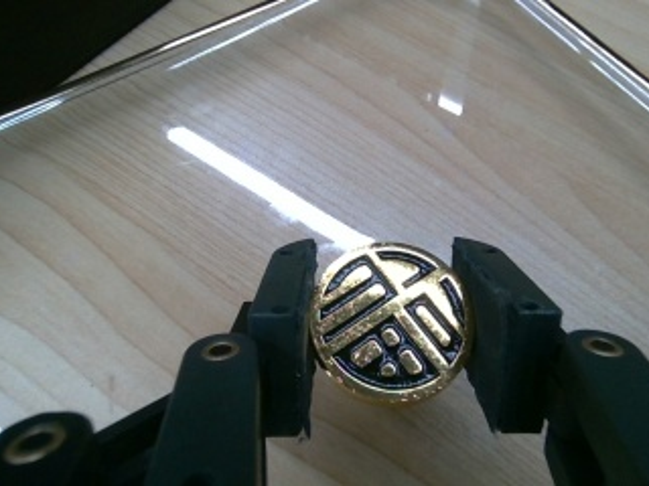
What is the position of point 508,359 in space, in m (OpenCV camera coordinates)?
(0.030, 0.019, 0.071)

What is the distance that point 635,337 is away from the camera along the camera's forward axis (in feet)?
0.42

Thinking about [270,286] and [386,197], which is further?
[386,197]

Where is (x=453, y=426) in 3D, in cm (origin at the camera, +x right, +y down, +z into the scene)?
(3.6, 5.1, 12.0)

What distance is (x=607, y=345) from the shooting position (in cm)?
6.5

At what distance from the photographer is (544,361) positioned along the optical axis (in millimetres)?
70

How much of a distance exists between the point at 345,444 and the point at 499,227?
0.08 meters

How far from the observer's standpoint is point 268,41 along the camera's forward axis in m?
0.17

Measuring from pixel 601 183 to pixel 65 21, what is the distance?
0.20 metres

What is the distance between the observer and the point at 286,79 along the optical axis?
0.547ft

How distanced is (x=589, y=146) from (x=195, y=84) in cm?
14.6

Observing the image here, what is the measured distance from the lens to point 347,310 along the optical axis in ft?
0.28

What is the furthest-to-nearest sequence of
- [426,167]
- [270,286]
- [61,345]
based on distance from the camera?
[426,167], [61,345], [270,286]

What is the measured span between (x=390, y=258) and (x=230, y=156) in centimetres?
8.5

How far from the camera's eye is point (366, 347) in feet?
0.27

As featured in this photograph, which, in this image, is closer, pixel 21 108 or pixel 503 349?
pixel 503 349

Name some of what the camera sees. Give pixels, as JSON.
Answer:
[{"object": "clear lid", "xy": [544, 130]}]

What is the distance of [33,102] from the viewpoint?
16.3 centimetres
